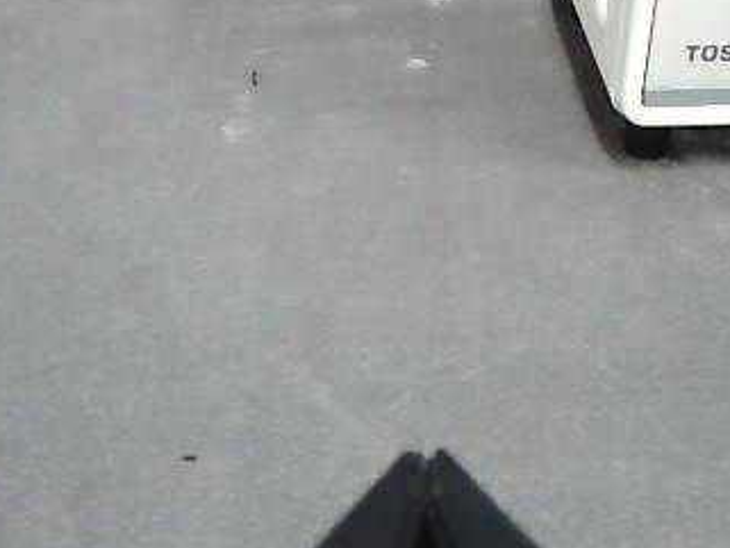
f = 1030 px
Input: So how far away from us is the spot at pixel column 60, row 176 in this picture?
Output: 41.0 centimeters
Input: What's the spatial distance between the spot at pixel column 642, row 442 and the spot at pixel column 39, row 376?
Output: 17.8 centimeters
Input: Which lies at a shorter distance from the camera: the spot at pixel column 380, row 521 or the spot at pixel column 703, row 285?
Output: The spot at pixel column 380, row 521
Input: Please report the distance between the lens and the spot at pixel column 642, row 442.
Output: 28.2 centimeters
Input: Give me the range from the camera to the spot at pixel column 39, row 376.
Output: 31.5 centimeters
